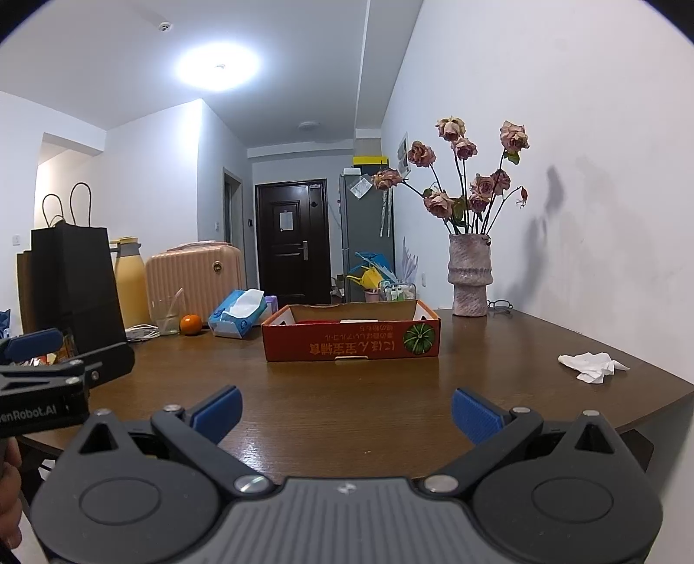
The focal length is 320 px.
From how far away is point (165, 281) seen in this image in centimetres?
85.0

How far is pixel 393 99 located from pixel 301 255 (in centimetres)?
297.1

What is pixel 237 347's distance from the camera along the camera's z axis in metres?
0.697

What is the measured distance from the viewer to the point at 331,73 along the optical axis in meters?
2.504

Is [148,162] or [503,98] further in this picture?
[148,162]

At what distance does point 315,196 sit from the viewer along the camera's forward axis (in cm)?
495.7

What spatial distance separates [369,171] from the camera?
3.346m

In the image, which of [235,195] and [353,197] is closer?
[353,197]

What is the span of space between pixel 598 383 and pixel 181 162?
3.530m

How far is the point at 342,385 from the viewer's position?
0.476 meters

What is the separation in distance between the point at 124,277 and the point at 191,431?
1.038 meters

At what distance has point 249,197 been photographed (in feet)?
15.282

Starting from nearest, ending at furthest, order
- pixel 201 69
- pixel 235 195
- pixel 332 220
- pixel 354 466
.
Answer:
pixel 354 466 < pixel 201 69 < pixel 235 195 < pixel 332 220

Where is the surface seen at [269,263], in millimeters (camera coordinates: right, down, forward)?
(-1284, -814, 5093)

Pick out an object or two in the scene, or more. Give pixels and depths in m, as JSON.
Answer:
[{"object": "crumpled white tissue", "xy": [592, 367], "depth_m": 0.414}]

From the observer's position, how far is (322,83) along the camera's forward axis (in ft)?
8.799

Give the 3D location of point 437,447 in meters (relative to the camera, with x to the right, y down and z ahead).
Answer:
(0.092, 0.138, 0.305)

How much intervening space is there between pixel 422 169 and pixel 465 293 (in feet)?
4.945
